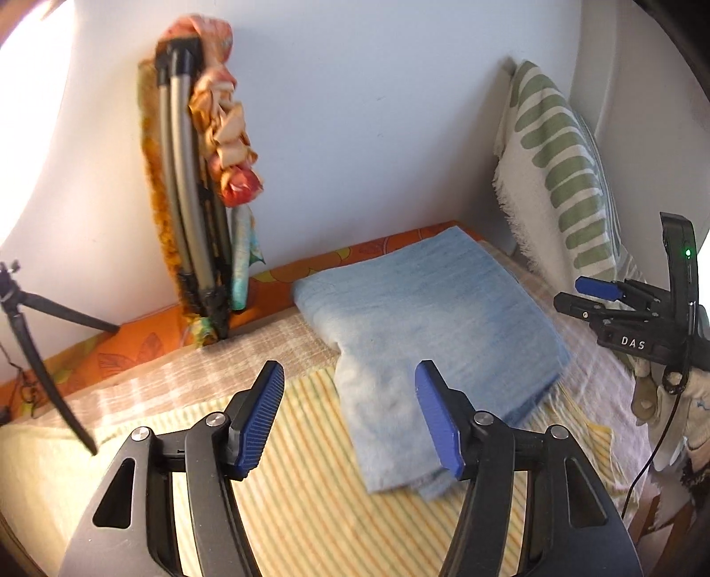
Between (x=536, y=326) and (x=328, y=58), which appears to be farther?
(x=536, y=326)

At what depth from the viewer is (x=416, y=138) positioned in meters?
0.373

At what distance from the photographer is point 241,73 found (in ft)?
0.598

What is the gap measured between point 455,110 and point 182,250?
461 millimetres

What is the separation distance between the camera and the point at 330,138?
11.79 inches

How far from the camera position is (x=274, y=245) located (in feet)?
1.183

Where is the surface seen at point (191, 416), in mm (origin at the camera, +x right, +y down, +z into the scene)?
(-153, 117, 209)

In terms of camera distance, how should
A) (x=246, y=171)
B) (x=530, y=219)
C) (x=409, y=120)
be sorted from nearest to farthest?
(x=246, y=171), (x=409, y=120), (x=530, y=219)

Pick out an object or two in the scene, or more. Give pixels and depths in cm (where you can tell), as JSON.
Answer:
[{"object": "small tripod", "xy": [23, 329]}, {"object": "yellow striped sheet", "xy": [293, 502], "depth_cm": 17.0}, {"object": "light blue pants", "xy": [435, 320], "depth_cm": 28.3}]

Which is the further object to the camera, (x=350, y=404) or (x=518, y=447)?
(x=350, y=404)

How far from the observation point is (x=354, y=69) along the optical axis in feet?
0.796

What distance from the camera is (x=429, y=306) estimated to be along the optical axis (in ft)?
0.970

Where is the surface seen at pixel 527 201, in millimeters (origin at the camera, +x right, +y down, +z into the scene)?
(348, -182, 447)

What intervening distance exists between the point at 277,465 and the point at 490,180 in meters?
0.678

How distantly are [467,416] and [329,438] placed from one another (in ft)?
0.584

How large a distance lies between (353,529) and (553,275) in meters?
0.540

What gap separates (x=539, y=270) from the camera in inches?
18.28

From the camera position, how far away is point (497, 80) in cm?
36.2
